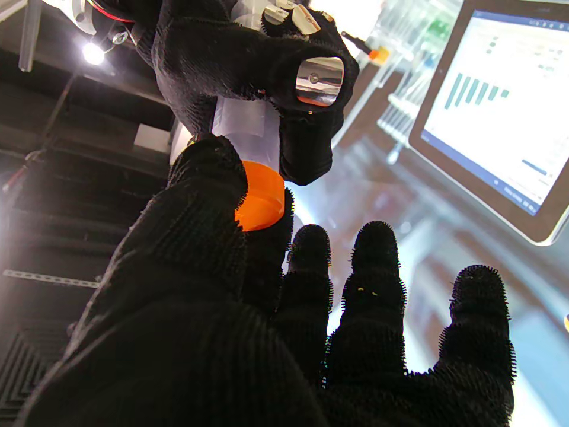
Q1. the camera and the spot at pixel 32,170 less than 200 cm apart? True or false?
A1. False.

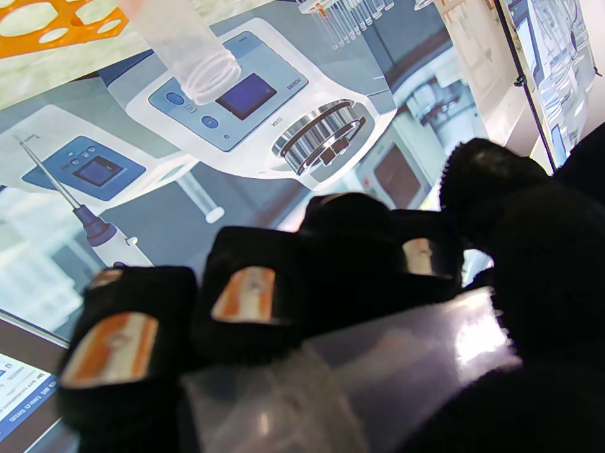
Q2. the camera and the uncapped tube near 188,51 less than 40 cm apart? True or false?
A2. True.

